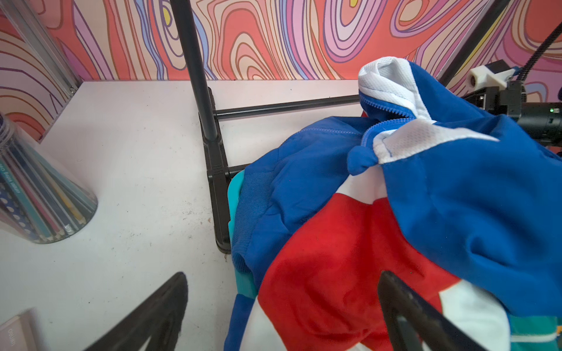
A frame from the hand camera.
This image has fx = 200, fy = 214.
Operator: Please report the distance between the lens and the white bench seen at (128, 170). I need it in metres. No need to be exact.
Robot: Around 0.35 metres.
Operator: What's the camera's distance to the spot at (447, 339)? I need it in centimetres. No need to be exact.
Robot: Around 6 centimetres.
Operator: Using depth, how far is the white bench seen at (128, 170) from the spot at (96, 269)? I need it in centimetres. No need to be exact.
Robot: Around 16 centimetres.
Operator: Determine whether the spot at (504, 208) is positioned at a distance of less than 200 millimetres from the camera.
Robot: Yes.
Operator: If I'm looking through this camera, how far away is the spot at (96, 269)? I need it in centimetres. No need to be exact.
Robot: Around 26 centimetres.
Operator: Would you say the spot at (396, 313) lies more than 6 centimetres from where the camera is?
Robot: Yes.
